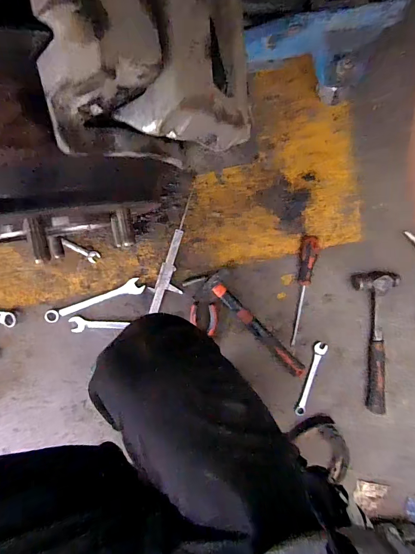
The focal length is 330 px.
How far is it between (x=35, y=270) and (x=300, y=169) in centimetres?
57.8

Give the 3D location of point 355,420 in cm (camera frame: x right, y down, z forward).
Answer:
(31.8, 30.8, 70.4)

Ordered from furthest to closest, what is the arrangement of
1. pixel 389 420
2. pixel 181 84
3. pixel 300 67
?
pixel 389 420 → pixel 300 67 → pixel 181 84

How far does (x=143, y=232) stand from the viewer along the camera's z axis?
660 millimetres

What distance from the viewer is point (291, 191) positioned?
0.670 metres

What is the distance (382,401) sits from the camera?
0.691 m

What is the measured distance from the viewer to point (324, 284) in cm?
70.5

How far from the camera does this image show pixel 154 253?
2.200ft

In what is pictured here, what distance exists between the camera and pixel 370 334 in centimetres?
69.6

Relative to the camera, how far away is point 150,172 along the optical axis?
2.094 feet

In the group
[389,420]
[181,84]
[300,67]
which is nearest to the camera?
[181,84]

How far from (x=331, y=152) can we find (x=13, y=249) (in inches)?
26.33

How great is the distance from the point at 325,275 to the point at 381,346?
0.188m

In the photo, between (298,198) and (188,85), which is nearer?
(188,85)

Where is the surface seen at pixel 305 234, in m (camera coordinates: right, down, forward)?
(0.205, -0.089, 0.680)

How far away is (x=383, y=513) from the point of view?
2.284 ft

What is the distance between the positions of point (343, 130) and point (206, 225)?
1.088 feet

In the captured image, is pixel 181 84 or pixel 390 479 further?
pixel 390 479

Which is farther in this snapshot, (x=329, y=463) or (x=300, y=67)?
(x=329, y=463)

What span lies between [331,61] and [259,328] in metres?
0.505

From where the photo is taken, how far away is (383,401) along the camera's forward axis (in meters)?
0.690

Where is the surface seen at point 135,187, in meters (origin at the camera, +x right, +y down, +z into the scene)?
(-0.142, -0.175, 0.641)

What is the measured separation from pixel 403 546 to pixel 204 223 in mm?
771
